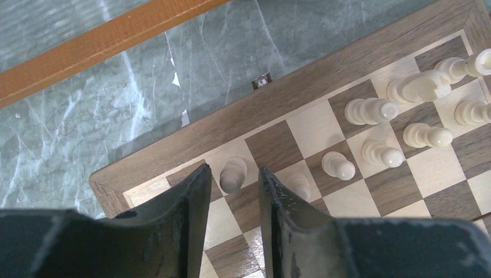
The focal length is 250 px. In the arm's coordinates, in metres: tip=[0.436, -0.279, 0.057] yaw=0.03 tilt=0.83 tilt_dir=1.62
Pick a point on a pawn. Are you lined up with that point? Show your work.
Pawn: pixel (421, 135)
Going straight down, the gripper lands at: (236, 166)
Gap right in the picture ≈ 0.115 m
Gap up in the picture ≈ 0.022 m
Picture right, in the arm's axes = (cos(yaw), sin(yaw)) = (cos(0.03), sin(0.03)) = (1.000, 0.030)
Picture up, in the arm's axes = (-sin(yaw), cos(yaw)) = (-0.030, 1.000)
Move = gap right × picture right + gap up × picture up = 0.115 × (1.000, 0.030) + 0.022 × (-0.030, 1.000) = (0.114, 0.025) m
Target = tip + move = (0.436, -0.279) + (0.114, 0.025) = (0.550, -0.254) m
Distance to move = √(0.114² + 0.025²) = 0.117 m
Lined up (within 0.02 m)? 0.117 ≥ 0.02, so no
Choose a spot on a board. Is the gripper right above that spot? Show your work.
Board: pixel (282, 127)
Going straight down, the gripper lands at: (236, 166)
Gap right in the picture ≈ 0.031 m
Gap up in the picture ≈ 0.026 m
Picture right, in the arm's axes = (cos(yaw), sin(yaw)) = (cos(0.03), sin(0.03)) = (1.000, 0.030)
Picture up, in the arm's axes = (-sin(yaw), cos(yaw)) = (-0.030, 1.000)
Move = gap right × picture right + gap up × picture up = 0.031 × (1.000, 0.030) + 0.026 × (-0.030, 1.000) = (0.030, 0.027) m
Target = tip + move = (0.436, -0.279) + (0.030, 0.027) = (0.466, -0.252) m
Distance to move = √(0.030² + 0.027²) = 0.040 m
Lined up (within 0.02 m)? 0.040 ≥ 0.02, so no
